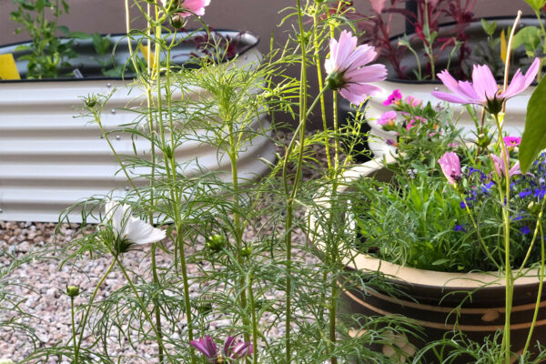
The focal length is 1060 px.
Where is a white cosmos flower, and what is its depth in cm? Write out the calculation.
Position in the image: (131, 225)
Edges: (106, 208), (158, 240)
Size in the image = √((158 − 106)² + (240 − 208)²) = 61 px
Real size ≈ 4.7 cm
Depth = focal length × real size ÷ size in the image = 1060 × 4.7 ÷ 61 = 81.7 cm
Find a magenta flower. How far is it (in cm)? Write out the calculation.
Position in the image: (485, 87)
Edges: (432, 94), (533, 79)
Size in the image = √((533 − 432)² + (94 − 79)²) = 102 px
Real size ≈ 7.9 cm
Depth = focal length × real size ÷ size in the image = 1060 × 7.9 ÷ 102 = 82.1 cm
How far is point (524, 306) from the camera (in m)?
1.07
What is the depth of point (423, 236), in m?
1.19
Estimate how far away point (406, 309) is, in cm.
110.5
